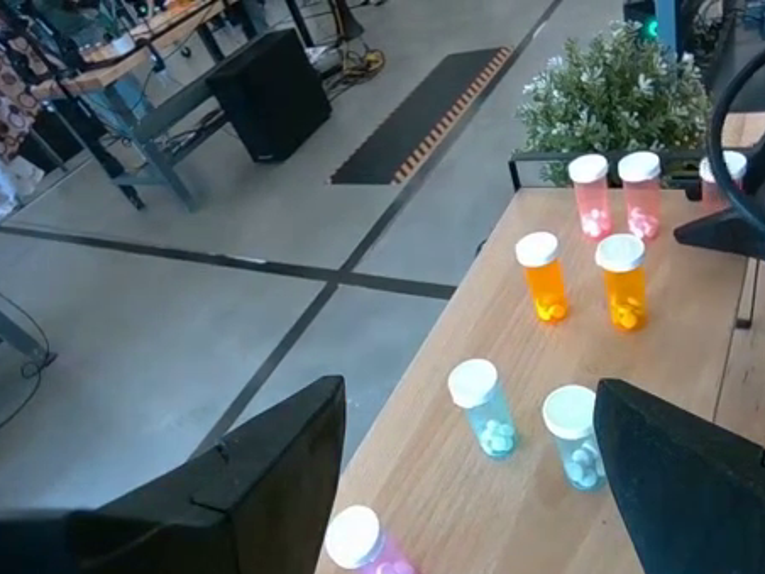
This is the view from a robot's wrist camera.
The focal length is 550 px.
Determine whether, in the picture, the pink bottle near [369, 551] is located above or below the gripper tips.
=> Below.
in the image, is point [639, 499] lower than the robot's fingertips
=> Yes.
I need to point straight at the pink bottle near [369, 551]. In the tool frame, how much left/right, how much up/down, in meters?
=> Left 0.038 meters; down 0.126 meters.
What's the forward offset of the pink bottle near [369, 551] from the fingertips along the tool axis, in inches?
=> 3.6 inches.
